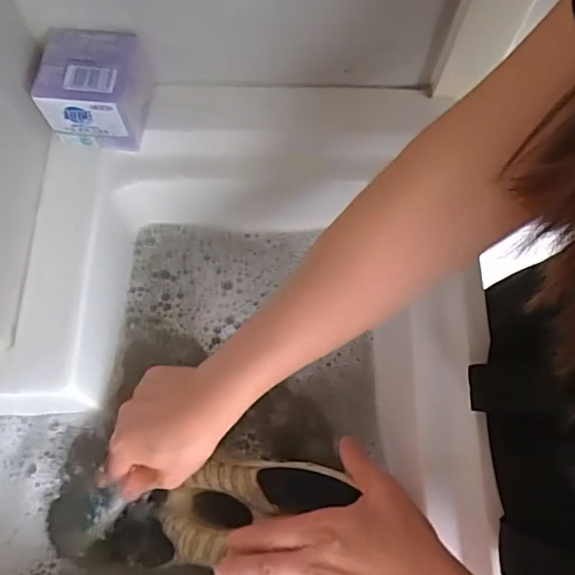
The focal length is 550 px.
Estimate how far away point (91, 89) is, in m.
0.428
